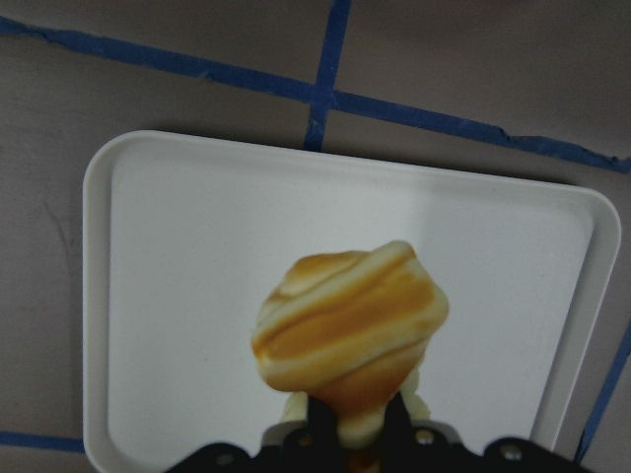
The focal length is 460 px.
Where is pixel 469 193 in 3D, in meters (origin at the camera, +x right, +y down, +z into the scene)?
(0.088, -0.025, 0.264)

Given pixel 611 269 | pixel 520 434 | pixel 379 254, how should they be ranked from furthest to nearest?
pixel 520 434 > pixel 611 269 > pixel 379 254

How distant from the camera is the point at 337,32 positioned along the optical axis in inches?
9.25

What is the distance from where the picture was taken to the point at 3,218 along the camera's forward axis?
244 millimetres

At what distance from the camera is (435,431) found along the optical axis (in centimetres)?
11.5

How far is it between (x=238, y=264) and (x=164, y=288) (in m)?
0.044

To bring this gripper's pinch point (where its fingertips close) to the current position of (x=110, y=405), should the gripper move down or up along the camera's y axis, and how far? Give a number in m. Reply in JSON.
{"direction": "down", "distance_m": 0.045}

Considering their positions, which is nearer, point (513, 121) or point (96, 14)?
point (96, 14)

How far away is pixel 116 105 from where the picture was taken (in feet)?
0.769

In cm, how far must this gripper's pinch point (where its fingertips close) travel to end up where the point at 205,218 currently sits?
13.6

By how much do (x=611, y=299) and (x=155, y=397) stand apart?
29.7 centimetres

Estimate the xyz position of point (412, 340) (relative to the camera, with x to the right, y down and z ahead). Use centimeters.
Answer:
(2.6, 2.8, 12.5)

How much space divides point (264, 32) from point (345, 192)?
0.093m

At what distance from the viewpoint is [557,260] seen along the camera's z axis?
0.283 m

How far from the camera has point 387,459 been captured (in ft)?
0.367

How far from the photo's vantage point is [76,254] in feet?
0.832

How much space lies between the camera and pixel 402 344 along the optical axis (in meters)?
0.124

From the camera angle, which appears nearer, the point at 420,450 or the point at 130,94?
the point at 420,450

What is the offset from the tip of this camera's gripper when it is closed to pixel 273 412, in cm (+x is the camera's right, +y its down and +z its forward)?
(-4.0, 5.4, 13.1)

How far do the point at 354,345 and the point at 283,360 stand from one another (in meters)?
0.020

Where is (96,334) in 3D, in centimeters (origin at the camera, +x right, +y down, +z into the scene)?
(-12.6, 5.6, 26.1)

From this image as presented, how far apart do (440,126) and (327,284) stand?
15.9 centimetres

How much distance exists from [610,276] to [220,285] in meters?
0.245

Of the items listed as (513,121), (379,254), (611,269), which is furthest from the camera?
(611,269)

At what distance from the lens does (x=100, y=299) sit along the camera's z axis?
0.843 feet

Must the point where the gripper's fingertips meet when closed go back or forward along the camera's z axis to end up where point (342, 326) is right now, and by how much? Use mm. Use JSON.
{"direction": "back", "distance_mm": 36}

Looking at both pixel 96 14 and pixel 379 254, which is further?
pixel 96 14
